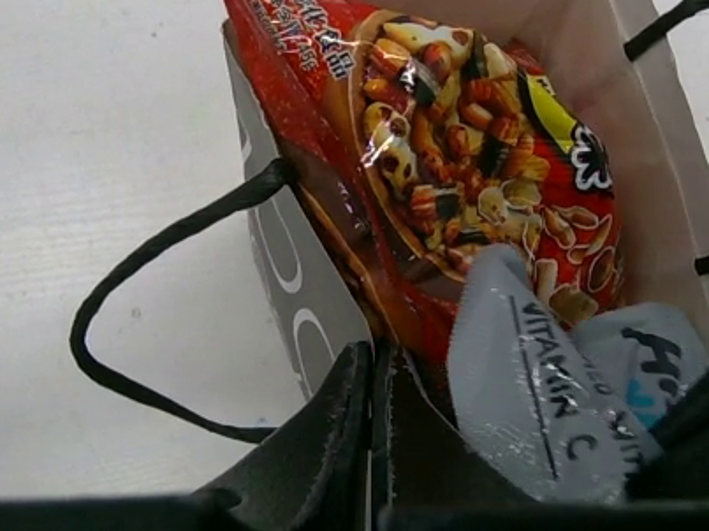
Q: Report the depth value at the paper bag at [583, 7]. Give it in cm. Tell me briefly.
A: The depth is 17.5 centimeters.
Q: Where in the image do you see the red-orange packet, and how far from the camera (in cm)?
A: [442, 166], 14.3 centimeters
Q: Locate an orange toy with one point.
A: I can't find the orange toy in this picture.
